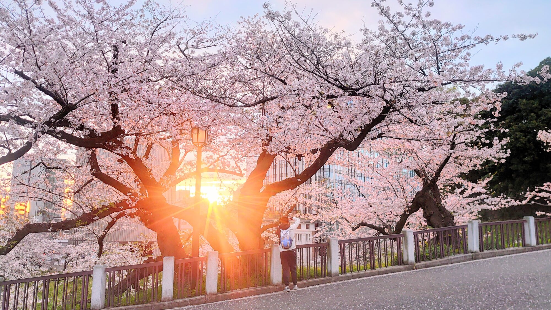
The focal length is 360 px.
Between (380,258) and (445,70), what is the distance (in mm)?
6279

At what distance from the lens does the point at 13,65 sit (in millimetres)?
8914

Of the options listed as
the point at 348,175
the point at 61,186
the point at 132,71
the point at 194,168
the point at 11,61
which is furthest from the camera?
the point at 348,175

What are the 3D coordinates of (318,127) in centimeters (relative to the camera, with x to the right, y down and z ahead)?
(143, -90, 1180)

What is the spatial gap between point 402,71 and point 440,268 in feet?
22.0

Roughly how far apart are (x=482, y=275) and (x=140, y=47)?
1187 cm

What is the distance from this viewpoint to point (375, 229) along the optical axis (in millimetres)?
19891

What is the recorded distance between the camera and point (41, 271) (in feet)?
75.6

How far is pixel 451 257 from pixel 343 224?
42.7ft

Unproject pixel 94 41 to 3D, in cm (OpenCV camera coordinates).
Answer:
(-499, -313, 988)

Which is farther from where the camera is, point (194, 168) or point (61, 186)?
point (194, 168)

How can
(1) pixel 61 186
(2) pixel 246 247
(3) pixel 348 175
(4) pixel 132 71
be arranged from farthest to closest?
(3) pixel 348 175 > (1) pixel 61 186 > (2) pixel 246 247 > (4) pixel 132 71

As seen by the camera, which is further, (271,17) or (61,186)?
(61,186)

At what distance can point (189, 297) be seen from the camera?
10.0 meters

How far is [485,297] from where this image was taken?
7531 mm

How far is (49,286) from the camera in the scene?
10516 millimetres

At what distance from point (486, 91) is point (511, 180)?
19.8m

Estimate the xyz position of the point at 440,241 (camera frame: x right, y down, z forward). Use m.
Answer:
(6.07, 3.19, 13.17)

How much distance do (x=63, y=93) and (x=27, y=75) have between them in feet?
3.00

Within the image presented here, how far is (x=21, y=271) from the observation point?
21656 millimetres

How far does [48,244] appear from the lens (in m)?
22.3

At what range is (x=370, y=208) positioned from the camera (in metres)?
21.9
